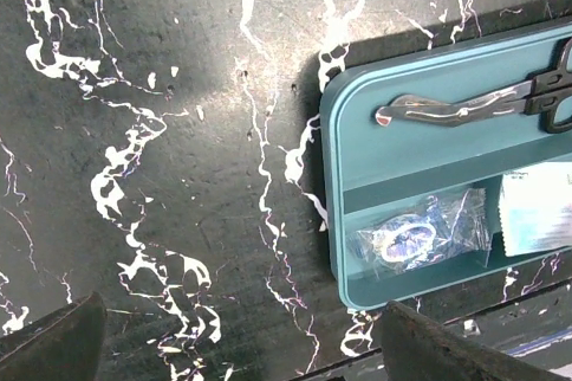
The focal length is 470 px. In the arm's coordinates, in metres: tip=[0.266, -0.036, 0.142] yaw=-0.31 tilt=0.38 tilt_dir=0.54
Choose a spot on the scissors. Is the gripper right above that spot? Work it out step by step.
Scissors: pixel (535, 96)
Spot straight below the gripper: (184, 156)
Offset right in the image ≈ 0.210 m
Offset up in the image ≈ 0.022 m
Image right, in the arm's axes = (cos(yaw), sin(yaw)) = (cos(-0.31), sin(-0.31)) = (0.952, -0.305)
Image up, in the arm's axes = (-sin(yaw), cos(yaw)) = (0.305, 0.952)
Move = offset right · image right + offset up · image up = 0.210 · (0.952, -0.305) + 0.022 · (0.305, 0.952) = (0.207, -0.043) m
Target = tip + move = (0.266, -0.036) + (0.207, -0.043) = (0.473, -0.079) m
Distance to move = √(0.207² + (-0.043)²) = 0.211 m
Lined up (within 0.02 m)? 0.211 ≥ 0.02, so no
